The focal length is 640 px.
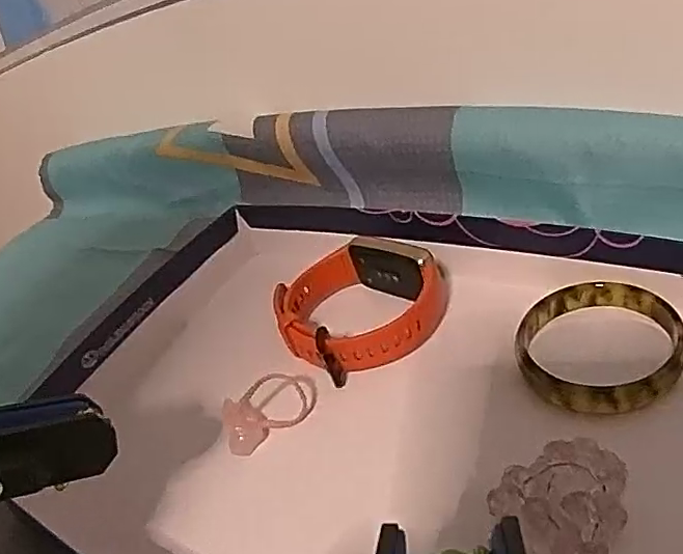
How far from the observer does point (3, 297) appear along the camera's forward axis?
433mm

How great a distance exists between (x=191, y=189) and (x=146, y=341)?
0.201 m

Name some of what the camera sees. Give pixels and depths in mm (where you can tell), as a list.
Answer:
- clear bead bracelet (565, 505)
- orange watch (367, 313)
- amber bangle (601, 350)
- pink loop charm (269, 412): 240 mm

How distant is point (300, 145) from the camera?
1.278 ft

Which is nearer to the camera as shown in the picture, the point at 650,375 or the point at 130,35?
the point at 650,375

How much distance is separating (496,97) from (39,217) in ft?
1.942

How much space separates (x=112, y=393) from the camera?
10.64 inches

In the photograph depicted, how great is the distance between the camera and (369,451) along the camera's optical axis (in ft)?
0.684

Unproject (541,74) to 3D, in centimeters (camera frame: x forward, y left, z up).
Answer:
(29.8, -9.6, 10.5)

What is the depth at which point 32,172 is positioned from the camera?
0.663 metres

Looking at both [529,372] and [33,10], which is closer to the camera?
[529,372]

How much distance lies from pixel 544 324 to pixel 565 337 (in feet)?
0.035

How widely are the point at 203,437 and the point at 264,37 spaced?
0.257 meters

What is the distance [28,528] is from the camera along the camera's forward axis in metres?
0.231

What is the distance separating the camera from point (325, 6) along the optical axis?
1.137 feet

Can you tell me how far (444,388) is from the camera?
0.222 meters

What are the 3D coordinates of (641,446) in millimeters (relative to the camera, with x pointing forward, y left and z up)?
(176, -93, -51)

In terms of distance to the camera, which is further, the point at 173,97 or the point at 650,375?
the point at 173,97
